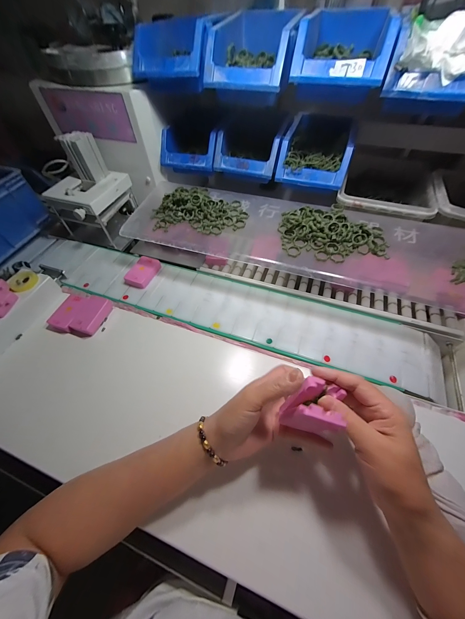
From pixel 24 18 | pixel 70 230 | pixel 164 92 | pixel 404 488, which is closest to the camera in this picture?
pixel 404 488

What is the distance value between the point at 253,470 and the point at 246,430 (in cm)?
9.7

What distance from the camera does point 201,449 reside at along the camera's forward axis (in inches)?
9.61

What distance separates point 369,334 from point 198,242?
325 millimetres

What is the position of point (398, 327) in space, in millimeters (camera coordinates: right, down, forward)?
(276, 31, 388)

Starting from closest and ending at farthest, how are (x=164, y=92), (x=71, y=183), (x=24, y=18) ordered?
1. (x=164, y=92)
2. (x=71, y=183)
3. (x=24, y=18)

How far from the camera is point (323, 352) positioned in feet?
1.227

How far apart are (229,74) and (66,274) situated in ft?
1.502

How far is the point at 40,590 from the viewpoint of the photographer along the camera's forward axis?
189 mm

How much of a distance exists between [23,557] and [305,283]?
49.7 centimetres

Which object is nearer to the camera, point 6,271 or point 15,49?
point 6,271

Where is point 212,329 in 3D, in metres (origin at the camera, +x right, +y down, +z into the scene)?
(-0.035, 0.034, 0.406)

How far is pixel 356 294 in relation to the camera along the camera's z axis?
1.463 feet

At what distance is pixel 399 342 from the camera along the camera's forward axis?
1.221 feet

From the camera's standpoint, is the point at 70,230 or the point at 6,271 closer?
the point at 6,271

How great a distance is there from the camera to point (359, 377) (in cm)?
23.6

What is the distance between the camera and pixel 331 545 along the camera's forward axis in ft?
0.813

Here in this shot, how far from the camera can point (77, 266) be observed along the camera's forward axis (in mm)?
499

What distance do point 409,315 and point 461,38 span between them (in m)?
0.360

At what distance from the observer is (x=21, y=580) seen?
0.185 m

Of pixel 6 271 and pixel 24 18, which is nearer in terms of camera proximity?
pixel 6 271

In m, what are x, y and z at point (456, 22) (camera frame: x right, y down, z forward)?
(0.257, -0.330, 0.268)

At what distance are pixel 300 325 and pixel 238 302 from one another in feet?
0.389
